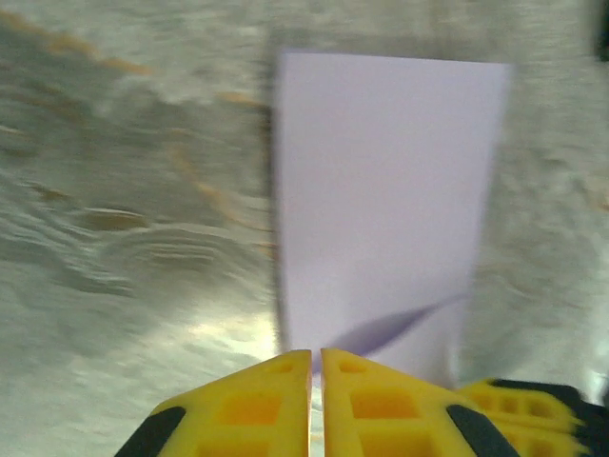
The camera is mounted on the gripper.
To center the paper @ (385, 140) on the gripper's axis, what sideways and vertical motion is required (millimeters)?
Right 25 mm, then up 43 mm.
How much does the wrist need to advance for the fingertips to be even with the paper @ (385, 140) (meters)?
About 0.063 m.
